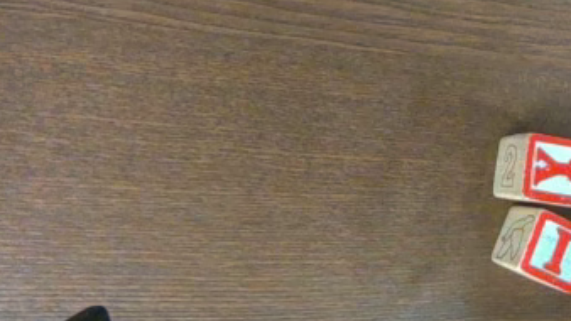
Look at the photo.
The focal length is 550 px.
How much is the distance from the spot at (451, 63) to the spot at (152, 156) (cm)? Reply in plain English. My estimate is 14.9 cm.
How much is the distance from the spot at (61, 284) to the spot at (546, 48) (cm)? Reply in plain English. My estimate is 25.7 cm.
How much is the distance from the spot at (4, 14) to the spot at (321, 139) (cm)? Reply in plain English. My estimate is 15.1 cm.
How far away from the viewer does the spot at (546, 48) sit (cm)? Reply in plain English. The camera is 26.8 cm from the spot at (546, 48).
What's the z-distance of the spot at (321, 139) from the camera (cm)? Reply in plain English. The depth is 26.0 cm.
